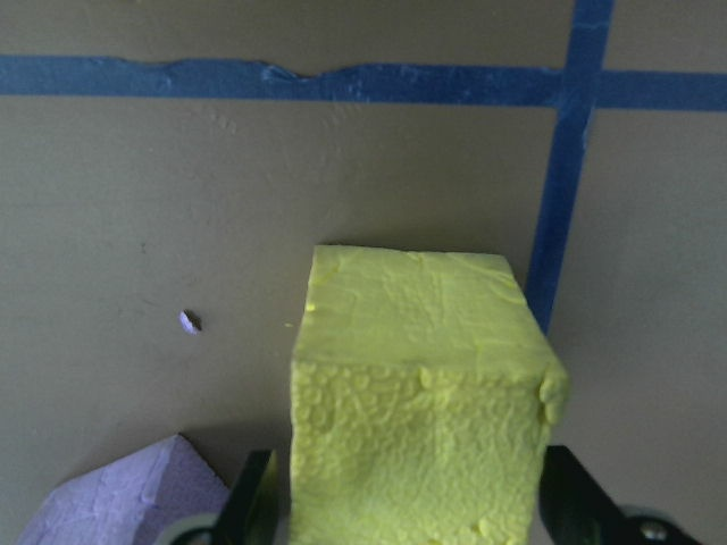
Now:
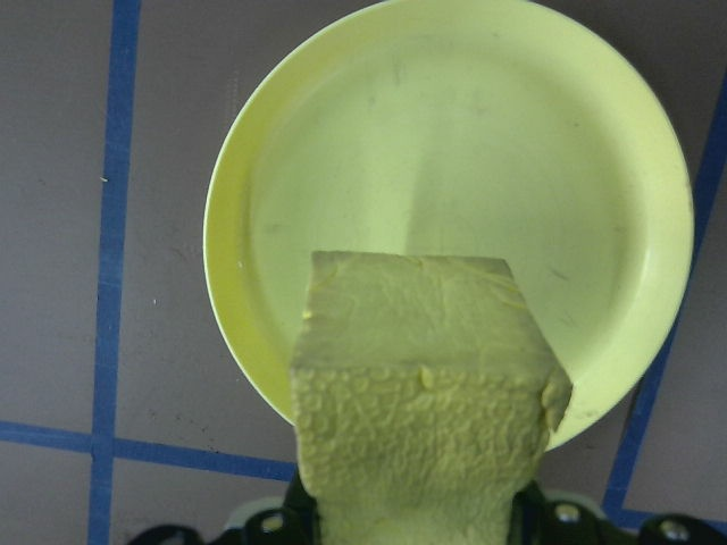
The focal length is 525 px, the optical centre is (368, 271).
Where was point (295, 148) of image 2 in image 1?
out of view
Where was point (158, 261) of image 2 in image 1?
out of view
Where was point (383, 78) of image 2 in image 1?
out of view
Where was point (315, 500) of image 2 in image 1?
moved
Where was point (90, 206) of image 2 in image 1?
out of view
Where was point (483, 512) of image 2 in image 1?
moved
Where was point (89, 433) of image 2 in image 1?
out of view
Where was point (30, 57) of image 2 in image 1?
out of view
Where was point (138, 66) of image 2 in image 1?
out of view
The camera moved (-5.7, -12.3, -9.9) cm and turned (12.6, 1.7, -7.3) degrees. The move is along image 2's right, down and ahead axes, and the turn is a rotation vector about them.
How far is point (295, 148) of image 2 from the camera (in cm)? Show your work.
Match in image 1: out of view, so can't triangulate
Depth by eye ~ 21.2 cm
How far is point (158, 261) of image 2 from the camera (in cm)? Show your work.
Match in image 1: out of view, so can't triangulate
Depth by eye ~ 22.5 cm
